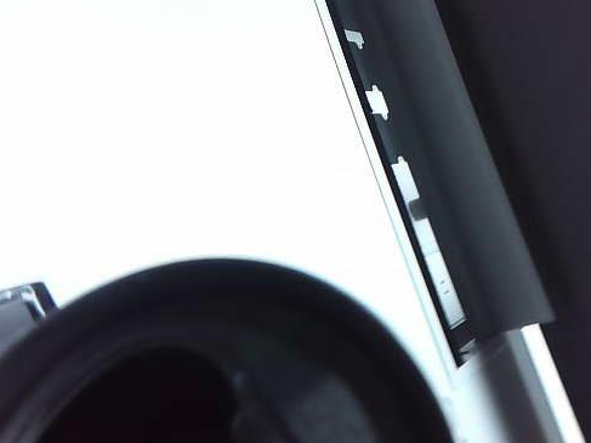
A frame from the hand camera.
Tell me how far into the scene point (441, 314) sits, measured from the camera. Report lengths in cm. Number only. 44.8
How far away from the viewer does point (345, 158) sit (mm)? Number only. 420
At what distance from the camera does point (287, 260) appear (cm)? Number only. 34.2
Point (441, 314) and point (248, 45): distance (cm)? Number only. 25.8
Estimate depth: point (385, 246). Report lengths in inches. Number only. 16.6
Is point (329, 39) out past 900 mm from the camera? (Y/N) N
